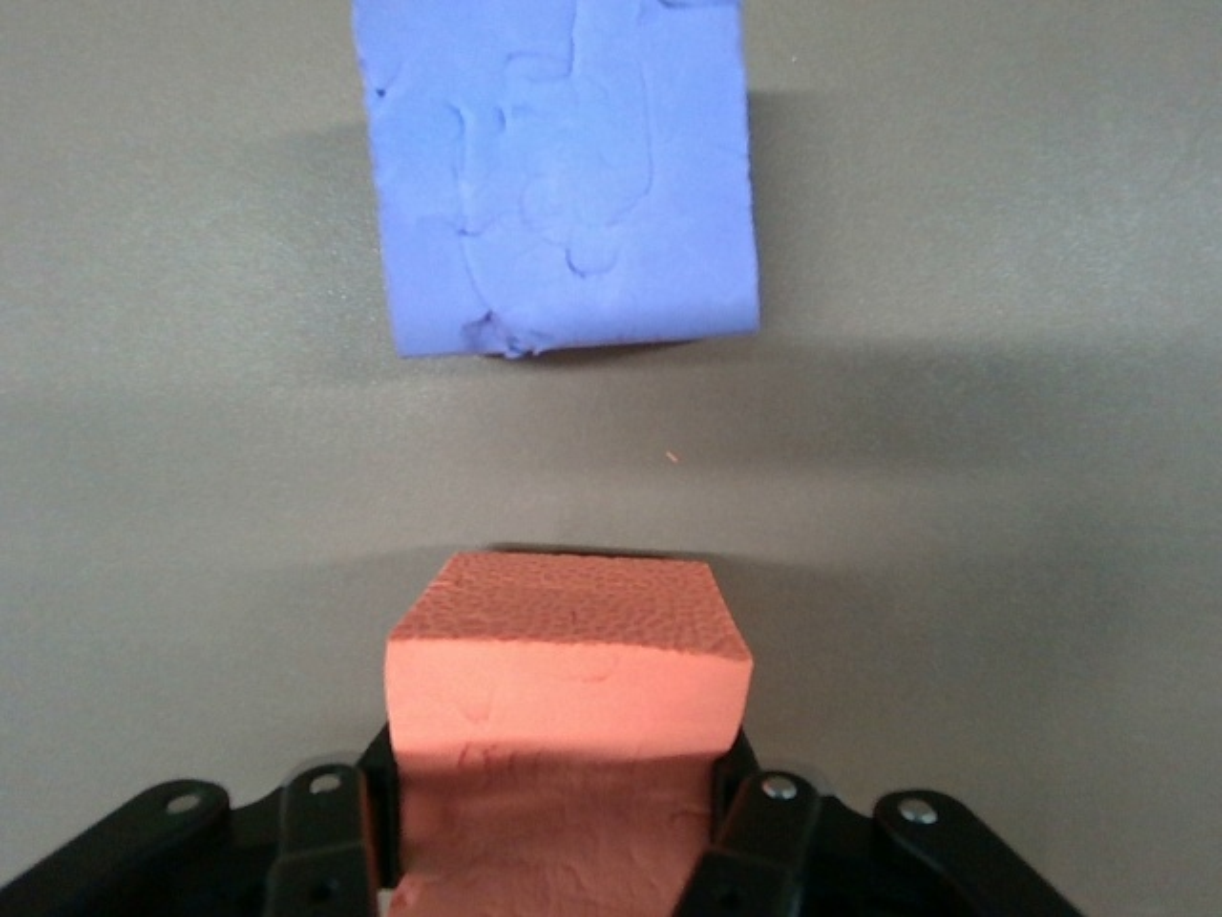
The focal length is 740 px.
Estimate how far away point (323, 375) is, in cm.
18.6
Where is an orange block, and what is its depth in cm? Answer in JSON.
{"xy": [566, 692], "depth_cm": 12.5}
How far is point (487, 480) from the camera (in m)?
0.19
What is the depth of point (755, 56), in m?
0.17
